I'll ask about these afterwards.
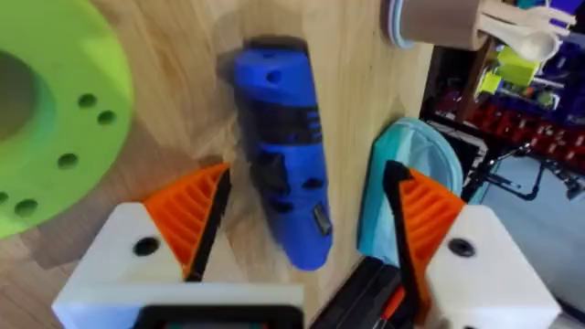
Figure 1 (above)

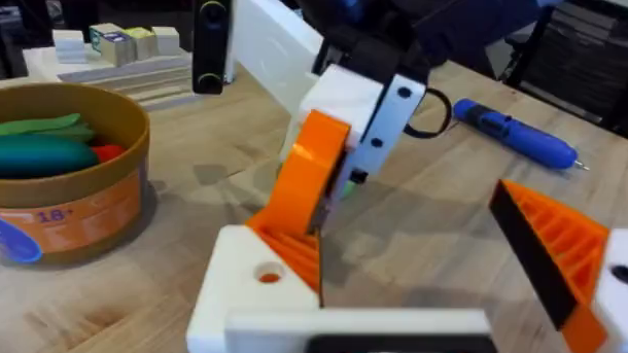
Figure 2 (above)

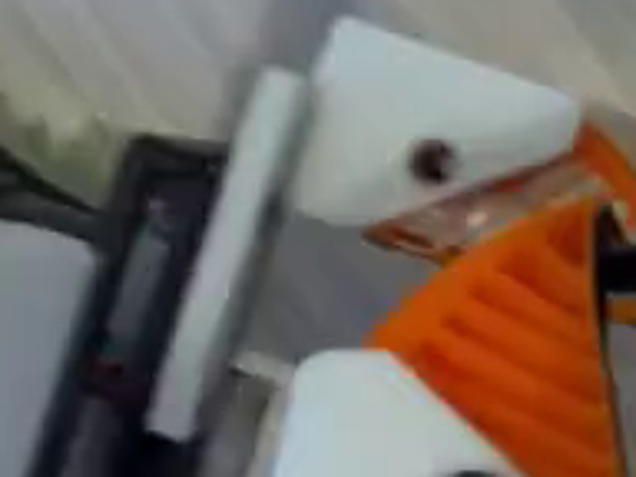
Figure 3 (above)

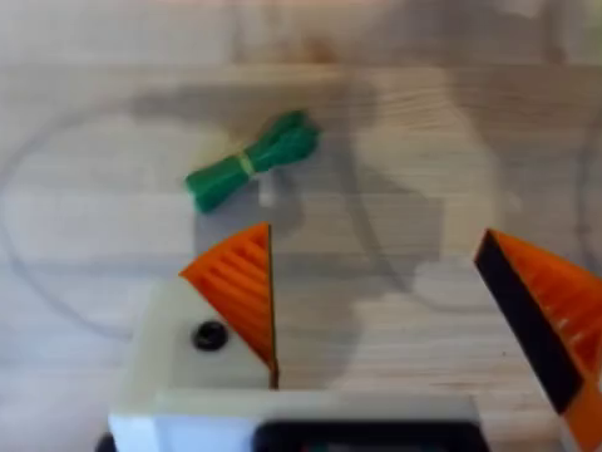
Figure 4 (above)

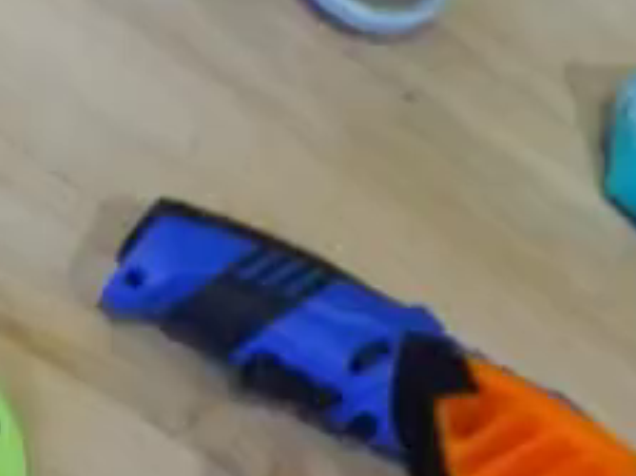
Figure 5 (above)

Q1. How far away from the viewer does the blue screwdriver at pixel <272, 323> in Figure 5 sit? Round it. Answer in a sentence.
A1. It's 34 centimeters away.

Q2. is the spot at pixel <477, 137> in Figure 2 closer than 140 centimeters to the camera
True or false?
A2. true

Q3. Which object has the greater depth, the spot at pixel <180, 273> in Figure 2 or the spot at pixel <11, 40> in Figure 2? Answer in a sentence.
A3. The spot at pixel <11, 40> in Figure 2 lies farther out.

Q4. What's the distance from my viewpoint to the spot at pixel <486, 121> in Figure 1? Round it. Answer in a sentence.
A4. The spot at pixel <486, 121> in Figure 1 sits about 396 centimeters away.

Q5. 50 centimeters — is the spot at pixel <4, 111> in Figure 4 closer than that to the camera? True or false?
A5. true

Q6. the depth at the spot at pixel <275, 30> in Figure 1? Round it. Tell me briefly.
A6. Approximately 19 centimeters.

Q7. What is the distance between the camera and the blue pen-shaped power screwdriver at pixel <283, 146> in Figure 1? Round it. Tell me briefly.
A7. Approximately 18 centimeters.

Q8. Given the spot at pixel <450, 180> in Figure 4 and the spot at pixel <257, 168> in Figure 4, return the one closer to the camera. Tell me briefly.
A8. The spot at pixel <257, 168> in Figure 4, I think.

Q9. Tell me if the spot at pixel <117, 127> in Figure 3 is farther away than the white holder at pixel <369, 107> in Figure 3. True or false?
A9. true

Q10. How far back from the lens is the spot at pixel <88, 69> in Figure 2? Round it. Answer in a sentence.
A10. I'd say 45 centimeters.

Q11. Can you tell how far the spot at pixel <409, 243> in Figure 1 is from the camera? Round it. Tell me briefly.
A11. Roughly 14 centimeters from the viewpoint.

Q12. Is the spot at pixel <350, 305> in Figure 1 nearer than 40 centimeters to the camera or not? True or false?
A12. false

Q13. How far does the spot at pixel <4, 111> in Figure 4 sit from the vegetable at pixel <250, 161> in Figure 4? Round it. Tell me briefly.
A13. About 17 centimeters apart.

